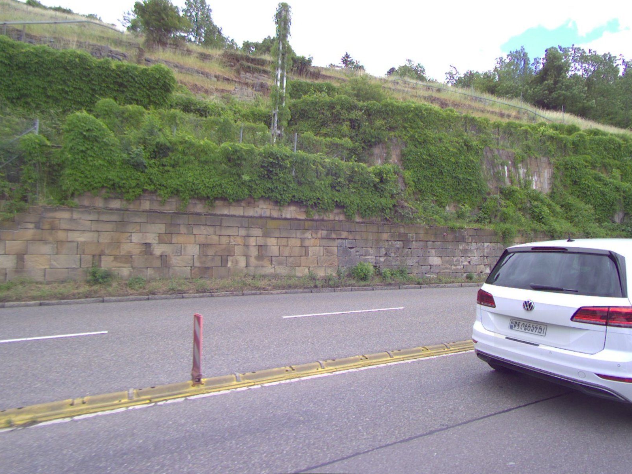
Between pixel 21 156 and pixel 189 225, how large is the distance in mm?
4181

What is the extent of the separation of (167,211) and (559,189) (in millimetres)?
18794

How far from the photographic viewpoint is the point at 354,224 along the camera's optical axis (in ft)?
43.3

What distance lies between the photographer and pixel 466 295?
3.46 m

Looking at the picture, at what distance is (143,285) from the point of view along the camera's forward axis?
31.7 feet

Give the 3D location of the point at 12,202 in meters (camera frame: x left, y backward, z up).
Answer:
(7.14, -9.17, 0.78)

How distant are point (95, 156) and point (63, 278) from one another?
296cm

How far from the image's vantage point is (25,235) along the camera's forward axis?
8.79m

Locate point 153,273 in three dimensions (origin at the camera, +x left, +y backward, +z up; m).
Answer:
(4.21, -10.05, -0.90)

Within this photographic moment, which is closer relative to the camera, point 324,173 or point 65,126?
point 65,126

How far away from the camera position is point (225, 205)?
11.5 metres

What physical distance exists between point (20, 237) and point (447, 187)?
15.0 m

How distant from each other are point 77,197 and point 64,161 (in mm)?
856

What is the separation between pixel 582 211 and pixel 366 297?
1519cm

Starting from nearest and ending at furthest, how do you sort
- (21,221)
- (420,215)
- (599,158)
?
(21,221), (420,215), (599,158)

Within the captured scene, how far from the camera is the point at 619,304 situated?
3.01 metres

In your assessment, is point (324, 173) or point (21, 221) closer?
point (21, 221)

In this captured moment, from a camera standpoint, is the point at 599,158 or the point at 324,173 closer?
the point at 324,173

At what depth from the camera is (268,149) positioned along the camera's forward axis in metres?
11.9

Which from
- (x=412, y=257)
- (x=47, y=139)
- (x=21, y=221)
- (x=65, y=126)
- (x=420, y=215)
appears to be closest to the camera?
(x=21, y=221)

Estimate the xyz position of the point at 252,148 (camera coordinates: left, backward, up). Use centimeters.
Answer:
(186, -1155, 253)

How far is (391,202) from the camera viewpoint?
48.4ft

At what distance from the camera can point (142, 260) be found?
391 inches
